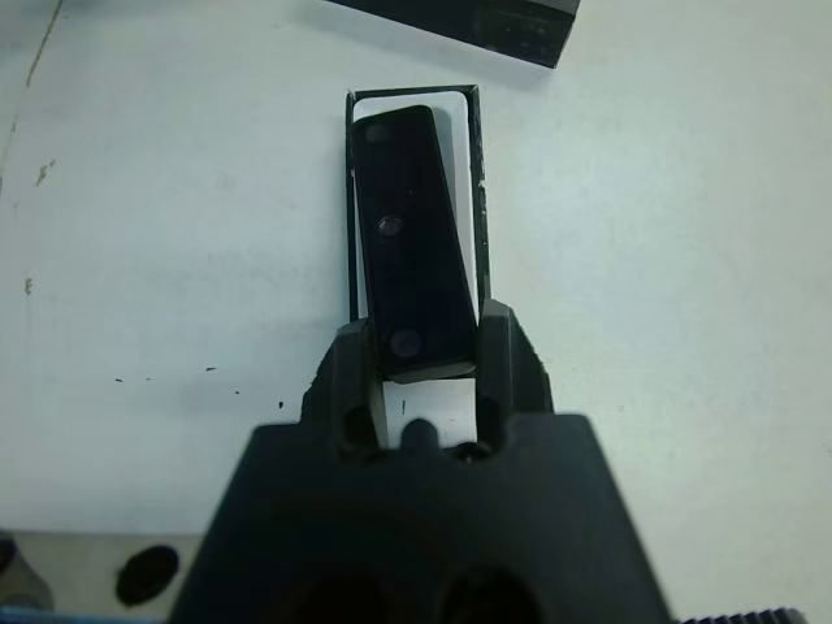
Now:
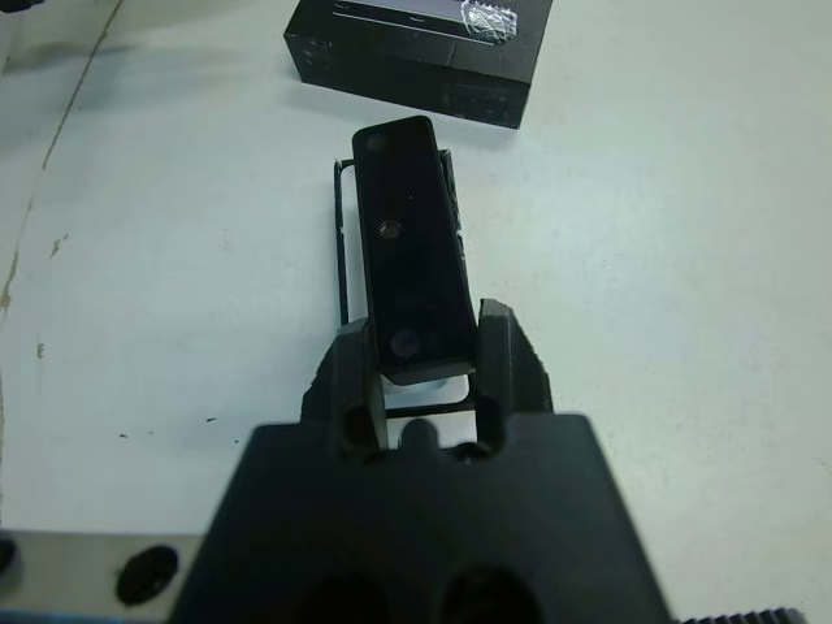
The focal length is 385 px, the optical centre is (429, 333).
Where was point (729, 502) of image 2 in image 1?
[731, 481]
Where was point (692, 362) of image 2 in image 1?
[712, 339]
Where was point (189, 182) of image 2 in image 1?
[185, 106]
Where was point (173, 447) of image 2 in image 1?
[171, 394]
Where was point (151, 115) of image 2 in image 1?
[144, 26]
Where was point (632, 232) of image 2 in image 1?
[667, 195]
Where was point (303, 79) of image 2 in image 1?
out of view
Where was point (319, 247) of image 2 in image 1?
[327, 190]
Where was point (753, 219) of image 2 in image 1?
[794, 192]
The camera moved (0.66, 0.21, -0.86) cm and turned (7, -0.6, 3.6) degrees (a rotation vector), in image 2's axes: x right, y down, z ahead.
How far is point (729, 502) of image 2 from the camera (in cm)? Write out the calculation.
In image 1: (731, 481)
Lens distortion: small
Corrected for the turn = (731, 481) rotated by (-7, 0.6, -3.6) degrees = (765, 518)
Parallax in x = 765 - 729 = 36 px
Pixels from centre = 765 - 429 = 336 px
Depth = (focal length · move right - pixels from centre · move ahead) / parallax = (385 · 0.66 - 336 · (-0.86)) / 36 = (254.1 - (-288.96)) / 36 = 543.06 / 36 = 15.1 cm
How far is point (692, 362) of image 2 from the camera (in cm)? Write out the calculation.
In image 1: (712, 339)
Lens distortion: small
Corrected for the turn = (712, 339) rotated by (-7, 0.6, -3.6) degrees = (721, 368)
Parallax in x = 721 - 692 = 29 px
Pixels from centre = 721 - 429 = 292 px
Depth = (focal length · move right - pixels from centre · move ahead) / parallax = (385 · 0.66 - 292 · (-0.86)) / 29 = (254.1 - (-251.12)) / 29 = 505.22 / 29 = 17.4 cm
